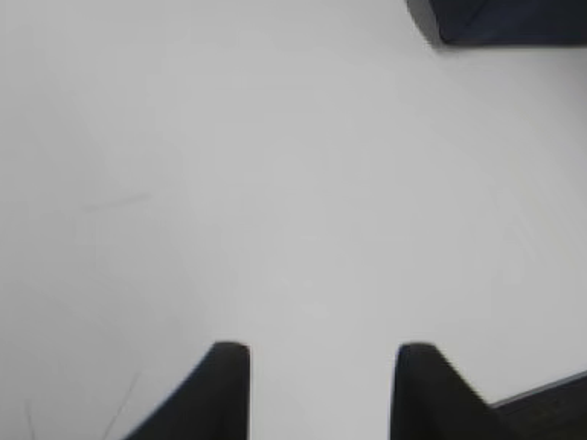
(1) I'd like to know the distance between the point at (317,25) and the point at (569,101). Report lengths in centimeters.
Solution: 16 centimeters
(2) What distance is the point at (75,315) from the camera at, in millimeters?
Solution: 380 millimeters
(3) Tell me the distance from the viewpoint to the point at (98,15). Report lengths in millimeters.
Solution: 472 millimeters
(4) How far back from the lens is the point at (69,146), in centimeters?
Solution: 43 centimeters
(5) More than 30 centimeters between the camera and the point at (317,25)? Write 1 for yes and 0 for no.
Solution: 1
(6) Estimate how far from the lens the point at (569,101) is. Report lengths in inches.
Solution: 18 inches
